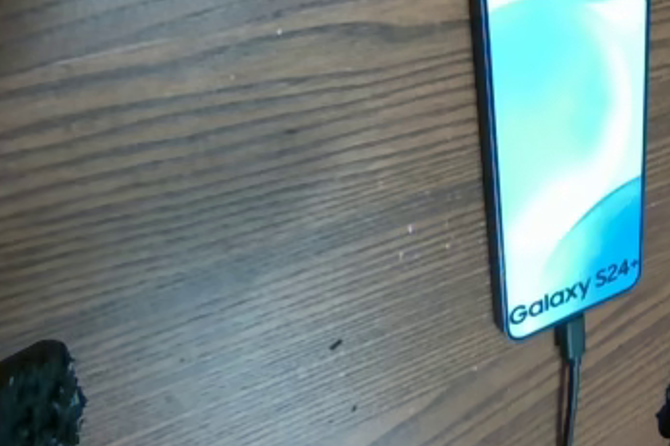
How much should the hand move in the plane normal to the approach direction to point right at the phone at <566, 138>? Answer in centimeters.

right by 7.0cm, down by 2.7cm

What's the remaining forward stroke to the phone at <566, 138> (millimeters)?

149mm

